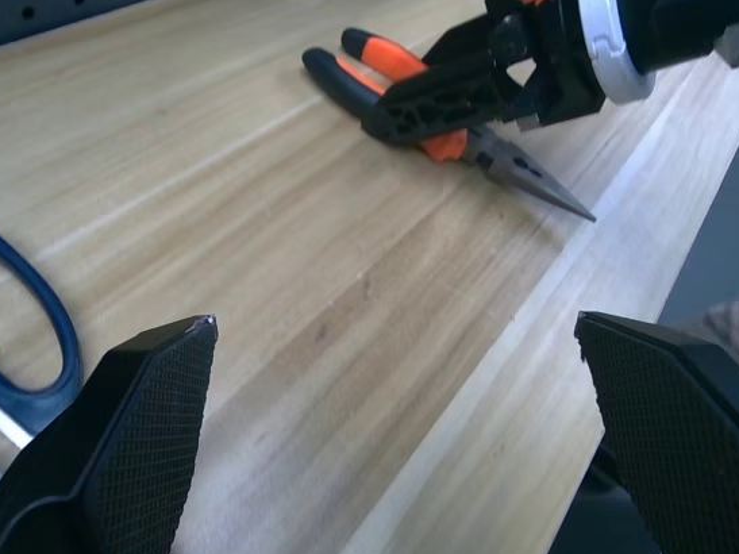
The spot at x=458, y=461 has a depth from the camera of 18.7 cm.
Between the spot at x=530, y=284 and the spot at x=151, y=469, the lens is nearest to the spot at x=151, y=469.
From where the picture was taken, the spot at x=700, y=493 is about 6.9 cm away.
